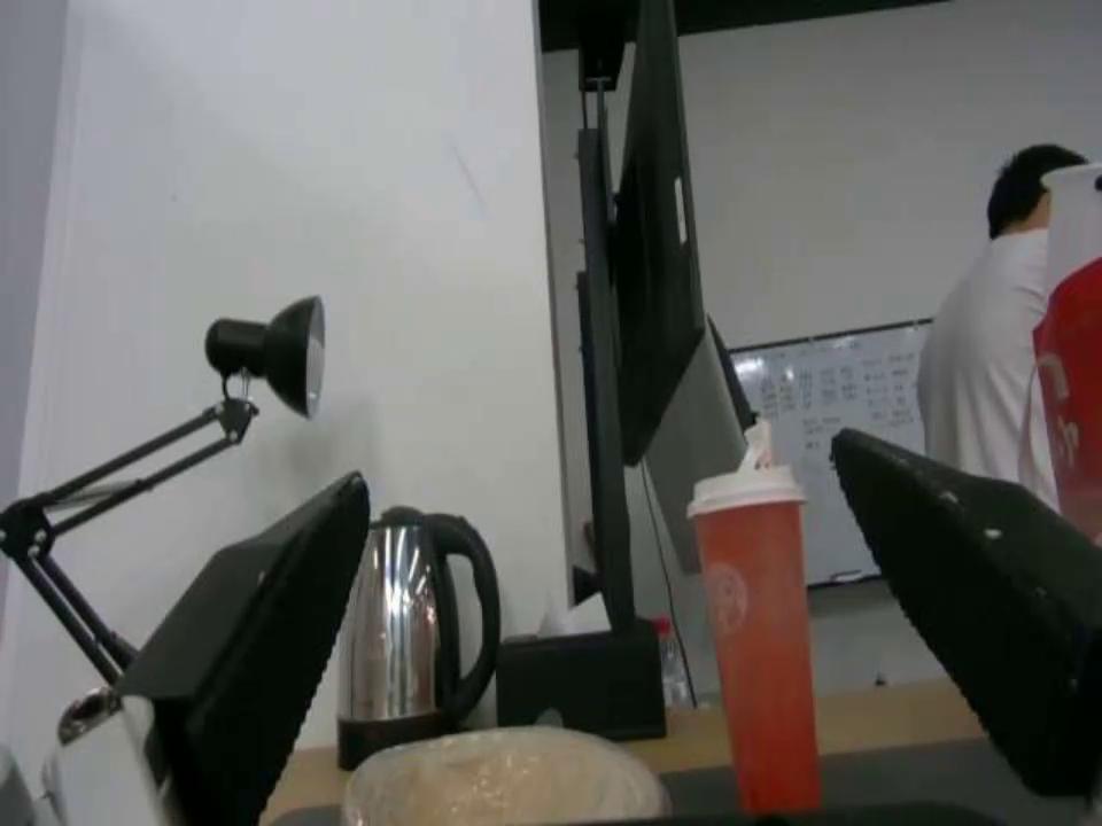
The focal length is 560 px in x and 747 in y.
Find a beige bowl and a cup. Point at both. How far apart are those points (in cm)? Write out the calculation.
Beige bowl: at (505, 779), depth ~ 37.1 cm
Cup: at (757, 654), depth ~ 40.3 cm
Difference across the image ~ 18.5 cm
Depth difference = 40.3 - 37.1 = 3.2 cm
Total distance = sqrt(difference across the image**2 + depth difference**2) = sqrt(18.5**2 + 3.2**2) = 18.8 cm
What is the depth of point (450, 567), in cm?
83.9
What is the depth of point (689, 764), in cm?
56.1
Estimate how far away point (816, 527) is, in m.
2.55
